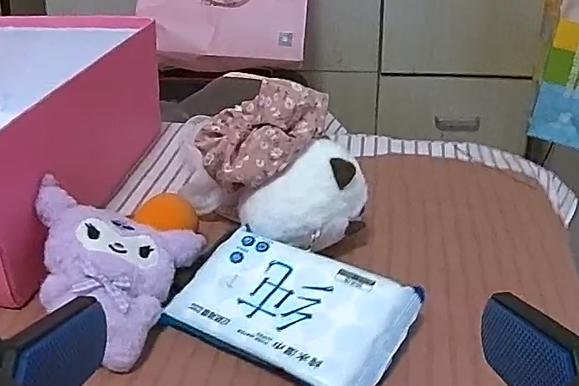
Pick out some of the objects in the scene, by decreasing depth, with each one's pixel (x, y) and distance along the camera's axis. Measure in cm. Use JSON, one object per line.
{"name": "pink floral scrunchie", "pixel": [246, 145], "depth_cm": 40.2}
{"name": "orange ball", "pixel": [169, 211], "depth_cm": 39.8}
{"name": "white plush toy", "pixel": [312, 205], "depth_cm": 38.3}
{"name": "purple plush toy", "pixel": [128, 266], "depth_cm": 33.7}

